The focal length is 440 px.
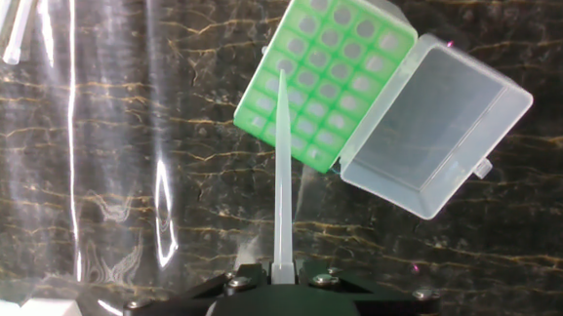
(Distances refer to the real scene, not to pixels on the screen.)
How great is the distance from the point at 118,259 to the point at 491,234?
476mm

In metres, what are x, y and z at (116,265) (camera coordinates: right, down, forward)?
(-0.228, 0.149, 0.620)

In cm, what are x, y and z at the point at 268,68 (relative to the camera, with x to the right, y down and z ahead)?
(-0.9, -6.4, 31.4)

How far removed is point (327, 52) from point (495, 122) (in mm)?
161

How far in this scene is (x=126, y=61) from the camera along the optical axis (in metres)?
0.48

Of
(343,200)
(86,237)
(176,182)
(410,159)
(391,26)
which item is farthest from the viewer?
(86,237)

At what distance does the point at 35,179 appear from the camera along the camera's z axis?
0.58 metres

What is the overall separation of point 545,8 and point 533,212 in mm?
210

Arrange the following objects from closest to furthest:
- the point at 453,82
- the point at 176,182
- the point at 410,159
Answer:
the point at 453,82, the point at 410,159, the point at 176,182

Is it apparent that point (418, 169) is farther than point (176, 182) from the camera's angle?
No

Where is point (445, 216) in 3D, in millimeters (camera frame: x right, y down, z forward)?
(182, 64, 489)

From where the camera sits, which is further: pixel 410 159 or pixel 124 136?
pixel 124 136

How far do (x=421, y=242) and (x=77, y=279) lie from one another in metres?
0.48

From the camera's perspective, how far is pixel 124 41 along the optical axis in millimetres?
470

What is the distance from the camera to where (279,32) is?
0.30m

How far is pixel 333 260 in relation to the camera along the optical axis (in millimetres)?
546

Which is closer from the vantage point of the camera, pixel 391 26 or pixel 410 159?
pixel 391 26

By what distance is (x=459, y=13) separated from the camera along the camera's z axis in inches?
15.54

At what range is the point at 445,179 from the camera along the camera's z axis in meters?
0.37

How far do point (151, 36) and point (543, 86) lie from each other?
1.277 ft

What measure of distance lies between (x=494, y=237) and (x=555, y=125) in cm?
14.0

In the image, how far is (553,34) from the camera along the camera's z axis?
0.39 metres

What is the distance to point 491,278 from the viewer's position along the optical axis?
512 mm
